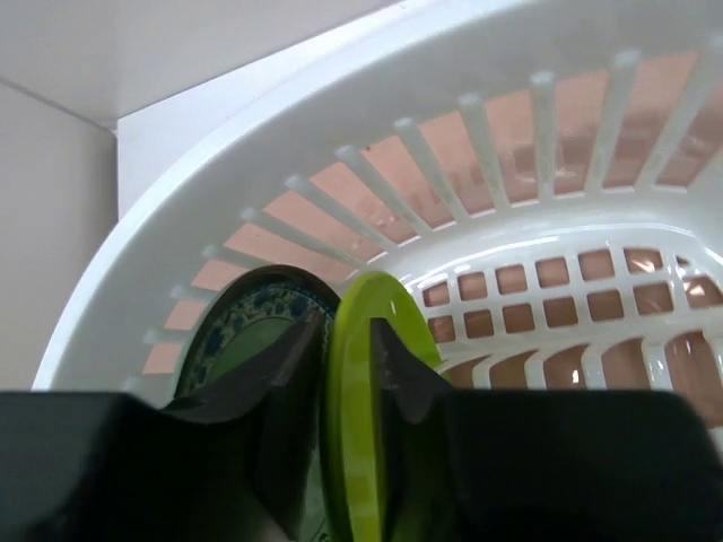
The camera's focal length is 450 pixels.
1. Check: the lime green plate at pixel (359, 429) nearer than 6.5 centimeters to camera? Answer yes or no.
No.
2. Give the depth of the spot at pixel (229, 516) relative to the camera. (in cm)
About 7 centimeters.
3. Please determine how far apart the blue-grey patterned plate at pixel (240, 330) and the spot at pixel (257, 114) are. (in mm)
About 95 millimeters.
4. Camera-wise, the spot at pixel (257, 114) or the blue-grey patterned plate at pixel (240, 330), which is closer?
The spot at pixel (257, 114).
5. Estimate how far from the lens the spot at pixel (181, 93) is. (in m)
About 0.38 meters.
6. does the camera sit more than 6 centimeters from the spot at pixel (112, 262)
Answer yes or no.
Yes.
